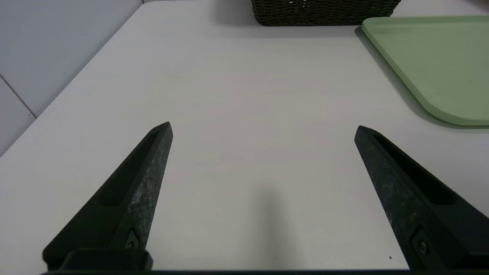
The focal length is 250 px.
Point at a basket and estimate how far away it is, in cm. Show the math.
Location: (277, 12)
Edge pixels: (253, 12), (392, 12)
Size in pixels = 392 - 253 = 139 px
Actual size ≈ 23.3 cm
Distance = focal length * actual size / size in pixels = 250 * 23.3 / 139 = 41.9 cm
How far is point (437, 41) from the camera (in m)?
0.378
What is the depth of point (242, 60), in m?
0.356
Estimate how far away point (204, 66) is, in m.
0.348
